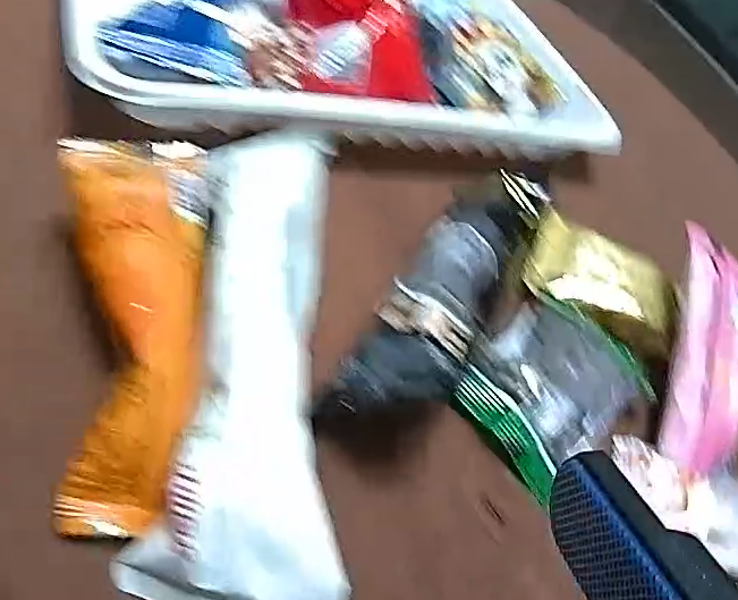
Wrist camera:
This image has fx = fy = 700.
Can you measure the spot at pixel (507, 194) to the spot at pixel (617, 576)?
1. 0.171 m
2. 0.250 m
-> 2. 0.250 m
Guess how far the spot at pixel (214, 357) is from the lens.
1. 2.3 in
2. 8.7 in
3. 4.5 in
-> 2. 8.7 in
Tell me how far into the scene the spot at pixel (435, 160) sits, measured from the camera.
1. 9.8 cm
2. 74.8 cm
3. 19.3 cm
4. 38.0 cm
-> 4. 38.0 cm
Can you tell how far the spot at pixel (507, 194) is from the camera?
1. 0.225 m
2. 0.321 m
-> 2. 0.321 m
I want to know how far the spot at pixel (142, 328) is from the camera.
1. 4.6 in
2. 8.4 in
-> 2. 8.4 in
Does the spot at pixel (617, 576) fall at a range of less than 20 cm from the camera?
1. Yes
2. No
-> 1. Yes
